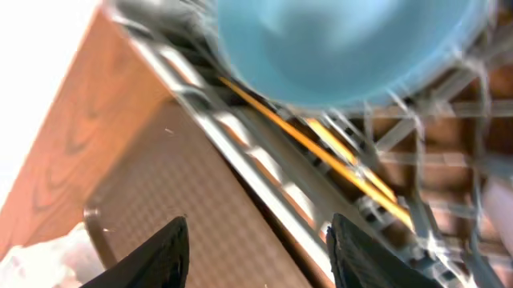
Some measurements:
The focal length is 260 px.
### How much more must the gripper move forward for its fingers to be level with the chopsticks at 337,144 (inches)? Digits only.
5.4

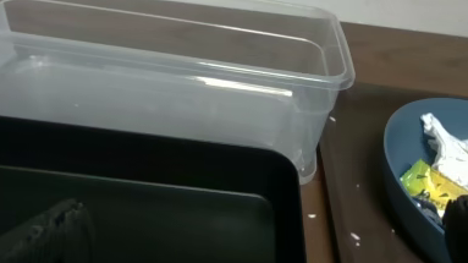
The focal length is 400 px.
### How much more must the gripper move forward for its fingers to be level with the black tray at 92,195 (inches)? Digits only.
5.8

